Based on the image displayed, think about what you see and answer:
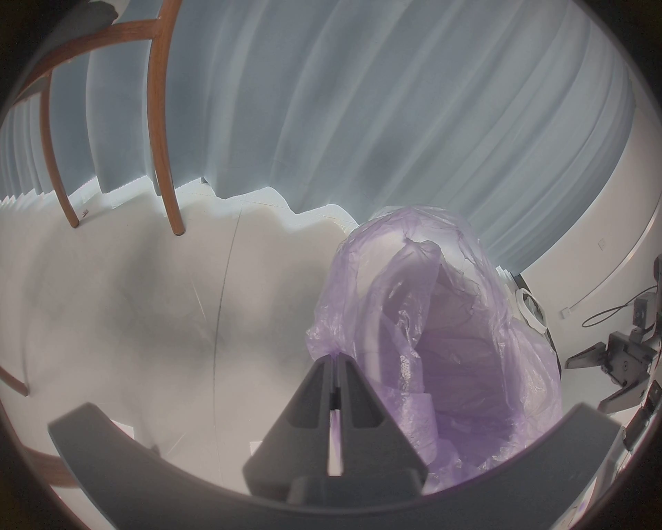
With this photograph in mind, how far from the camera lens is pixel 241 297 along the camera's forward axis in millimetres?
316

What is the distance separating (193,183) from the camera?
42.4 centimetres

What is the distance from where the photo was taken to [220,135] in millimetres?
277

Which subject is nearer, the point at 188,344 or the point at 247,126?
the point at 188,344

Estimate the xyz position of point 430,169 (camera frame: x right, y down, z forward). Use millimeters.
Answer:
(298, -291, 458)

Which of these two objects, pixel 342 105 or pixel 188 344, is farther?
pixel 342 105

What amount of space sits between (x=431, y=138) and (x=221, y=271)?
0.60 m

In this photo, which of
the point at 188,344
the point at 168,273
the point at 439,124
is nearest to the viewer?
the point at 188,344

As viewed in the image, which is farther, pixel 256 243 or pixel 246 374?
pixel 256 243

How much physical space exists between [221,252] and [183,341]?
19.6 centimetres

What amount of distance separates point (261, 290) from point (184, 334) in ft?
0.54

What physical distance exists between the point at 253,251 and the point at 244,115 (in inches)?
11.18

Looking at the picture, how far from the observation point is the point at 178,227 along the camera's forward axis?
0.31 metres

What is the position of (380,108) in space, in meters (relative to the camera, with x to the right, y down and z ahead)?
(0.116, -0.368, 0.325)

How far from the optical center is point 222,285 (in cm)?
31.2

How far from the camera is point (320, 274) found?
43.6cm

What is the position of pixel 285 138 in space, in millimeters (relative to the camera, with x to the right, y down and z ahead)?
(-109, -306, 367)

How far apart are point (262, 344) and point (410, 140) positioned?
0.56 metres

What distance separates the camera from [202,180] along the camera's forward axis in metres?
0.43

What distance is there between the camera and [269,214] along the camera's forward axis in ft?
1.57

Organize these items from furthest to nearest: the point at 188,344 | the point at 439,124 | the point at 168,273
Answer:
the point at 439,124 → the point at 168,273 → the point at 188,344

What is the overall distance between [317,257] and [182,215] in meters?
0.36

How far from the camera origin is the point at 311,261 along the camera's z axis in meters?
0.45
